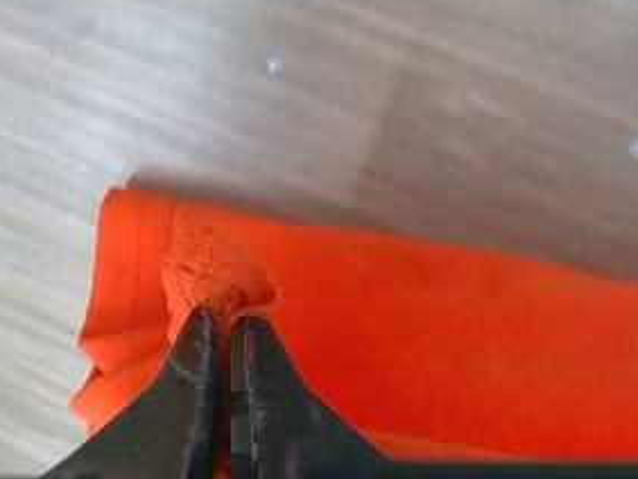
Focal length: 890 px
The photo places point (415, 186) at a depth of 8.1 inches.
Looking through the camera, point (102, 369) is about 8.7 inches away.
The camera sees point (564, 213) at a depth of 7.9 inches.
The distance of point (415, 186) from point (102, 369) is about 3.6 inches.
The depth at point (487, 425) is 7.9 inches.
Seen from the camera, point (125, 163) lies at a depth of 8.6 inches.
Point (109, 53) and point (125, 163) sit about 1.1 inches from each other.
